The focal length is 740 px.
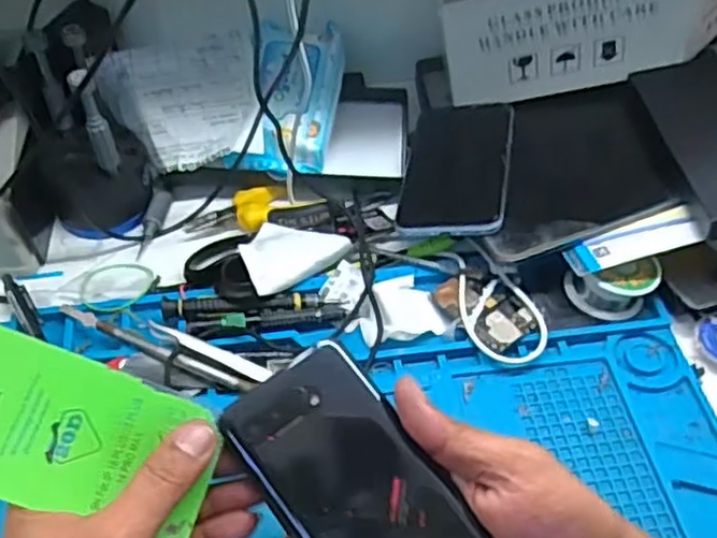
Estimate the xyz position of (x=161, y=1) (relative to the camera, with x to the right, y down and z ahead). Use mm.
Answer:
(-169, -225, 647)

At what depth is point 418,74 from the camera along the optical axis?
2.326 feet

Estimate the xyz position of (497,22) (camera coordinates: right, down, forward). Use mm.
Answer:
(99, -178, 578)

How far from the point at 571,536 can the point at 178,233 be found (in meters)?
0.375

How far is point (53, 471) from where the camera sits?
0.321 meters

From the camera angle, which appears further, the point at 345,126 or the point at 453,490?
the point at 345,126

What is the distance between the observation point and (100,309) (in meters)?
0.513

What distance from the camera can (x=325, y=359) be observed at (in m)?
0.362

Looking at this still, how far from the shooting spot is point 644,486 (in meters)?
0.442

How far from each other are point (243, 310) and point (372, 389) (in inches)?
6.75

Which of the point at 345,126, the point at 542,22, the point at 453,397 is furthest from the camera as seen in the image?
the point at 345,126

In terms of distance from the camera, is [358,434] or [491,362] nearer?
[358,434]

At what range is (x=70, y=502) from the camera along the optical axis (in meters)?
0.318

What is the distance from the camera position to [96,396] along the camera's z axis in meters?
0.340

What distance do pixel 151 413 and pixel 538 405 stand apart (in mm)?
254

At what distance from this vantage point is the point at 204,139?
0.580m

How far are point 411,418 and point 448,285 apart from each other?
0.659 feet

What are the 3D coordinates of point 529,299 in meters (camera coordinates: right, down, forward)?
(0.114, 0.022, 0.516)

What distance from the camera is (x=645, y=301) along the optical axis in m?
0.536

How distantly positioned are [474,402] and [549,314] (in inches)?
3.57

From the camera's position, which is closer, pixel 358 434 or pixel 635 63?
pixel 358 434

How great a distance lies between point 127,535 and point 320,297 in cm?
25.7

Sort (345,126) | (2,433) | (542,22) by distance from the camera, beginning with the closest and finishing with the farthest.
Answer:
(2,433) → (542,22) → (345,126)
